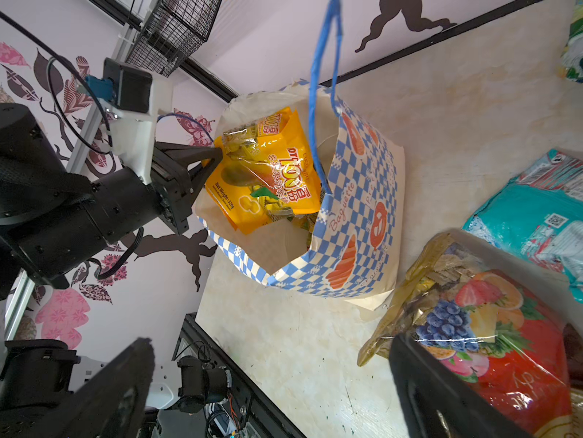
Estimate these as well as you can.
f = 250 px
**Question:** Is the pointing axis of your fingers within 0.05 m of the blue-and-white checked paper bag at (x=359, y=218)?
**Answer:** no

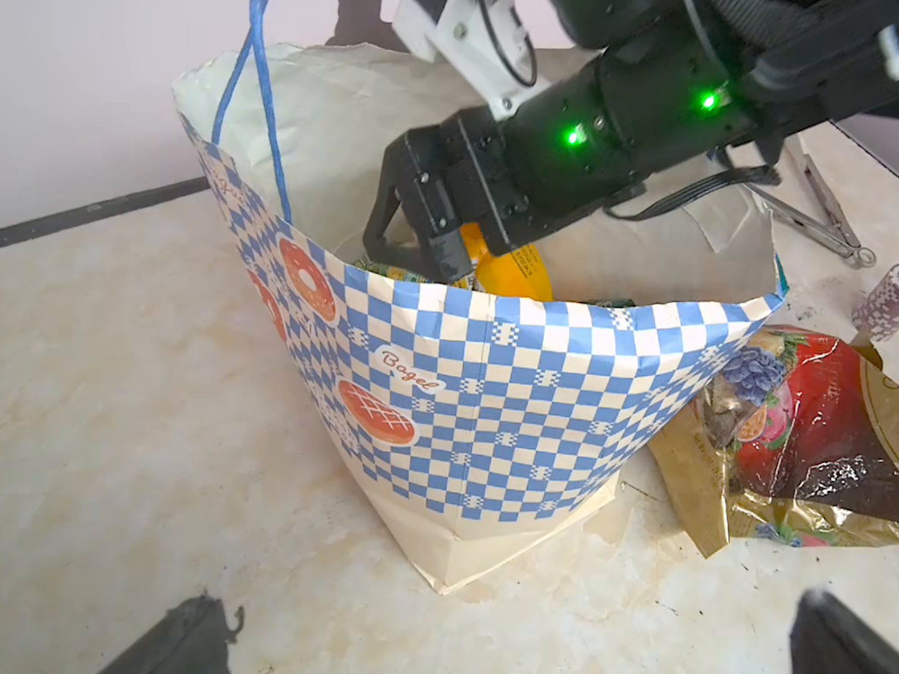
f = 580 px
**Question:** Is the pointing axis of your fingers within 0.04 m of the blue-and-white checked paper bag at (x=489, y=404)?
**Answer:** no

